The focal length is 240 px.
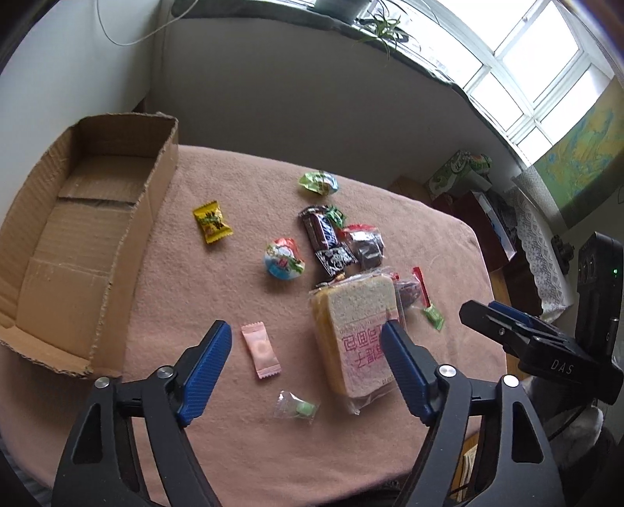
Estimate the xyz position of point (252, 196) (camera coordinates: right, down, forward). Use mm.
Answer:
(-64, -74, 267)

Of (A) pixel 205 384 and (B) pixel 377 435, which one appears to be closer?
(A) pixel 205 384

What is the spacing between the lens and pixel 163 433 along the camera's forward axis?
0.044m

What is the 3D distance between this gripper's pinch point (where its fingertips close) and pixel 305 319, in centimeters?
9.9

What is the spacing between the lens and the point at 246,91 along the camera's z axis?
0.543 meters

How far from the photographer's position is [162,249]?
0.202m

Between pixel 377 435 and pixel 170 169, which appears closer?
pixel 377 435

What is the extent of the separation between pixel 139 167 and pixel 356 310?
288 mm

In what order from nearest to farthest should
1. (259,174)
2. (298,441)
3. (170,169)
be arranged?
(298,441) < (170,169) < (259,174)

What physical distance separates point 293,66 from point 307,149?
0.314m

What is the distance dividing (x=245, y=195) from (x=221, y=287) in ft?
0.373

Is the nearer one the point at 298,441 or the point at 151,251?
the point at 298,441

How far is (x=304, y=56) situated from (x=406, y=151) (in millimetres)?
510

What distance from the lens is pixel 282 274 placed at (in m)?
0.225

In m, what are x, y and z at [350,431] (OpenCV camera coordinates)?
(0.041, 0.166, 0.187)

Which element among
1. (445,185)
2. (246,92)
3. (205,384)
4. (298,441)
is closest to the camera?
(205,384)

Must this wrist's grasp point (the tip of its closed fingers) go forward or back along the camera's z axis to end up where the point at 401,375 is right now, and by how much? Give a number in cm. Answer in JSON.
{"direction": "back", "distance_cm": 4.7}

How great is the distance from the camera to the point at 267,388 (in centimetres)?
18.3

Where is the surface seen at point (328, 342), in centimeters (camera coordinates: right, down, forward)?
(1.7, 6.8, 18.8)

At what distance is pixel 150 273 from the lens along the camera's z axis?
7.40 inches

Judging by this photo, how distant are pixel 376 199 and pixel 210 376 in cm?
33.4

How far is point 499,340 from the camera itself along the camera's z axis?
0.368 ft

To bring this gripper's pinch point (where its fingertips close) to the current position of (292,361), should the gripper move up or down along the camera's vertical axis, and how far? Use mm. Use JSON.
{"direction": "down", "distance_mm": 57}

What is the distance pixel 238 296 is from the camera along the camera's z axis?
0.213 meters

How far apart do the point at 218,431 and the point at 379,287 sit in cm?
19.2

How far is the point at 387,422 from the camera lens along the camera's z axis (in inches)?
7.94

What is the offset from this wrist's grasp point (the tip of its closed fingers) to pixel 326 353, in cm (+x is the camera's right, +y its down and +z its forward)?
(1.6, 4.3, 6.0)
